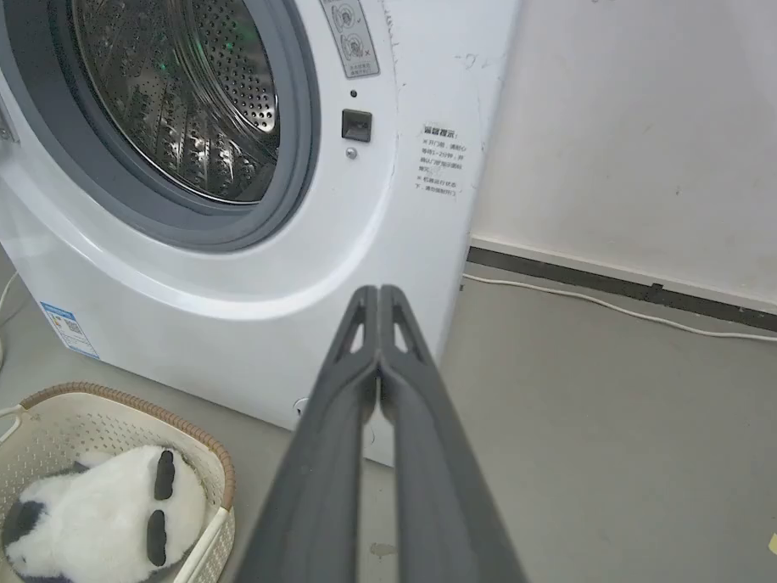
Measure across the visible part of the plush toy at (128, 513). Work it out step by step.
Real size ≈ 21.4 cm
Edge pixels: (8, 513), (205, 513)
Size in the image = 205 - 8 = 197 px
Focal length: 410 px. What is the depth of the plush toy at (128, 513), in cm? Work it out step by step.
Depth = focal length * real size / size in the image = 410 * 21.4 / 197 = 44.5 cm
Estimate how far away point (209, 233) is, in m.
0.431
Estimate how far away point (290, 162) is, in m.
0.342
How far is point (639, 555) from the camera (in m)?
0.514
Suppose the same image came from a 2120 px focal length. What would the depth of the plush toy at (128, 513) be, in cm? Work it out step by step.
Depth = focal length * real size / size in the image = 2120 * 21.4 / 197 = 230.3 cm
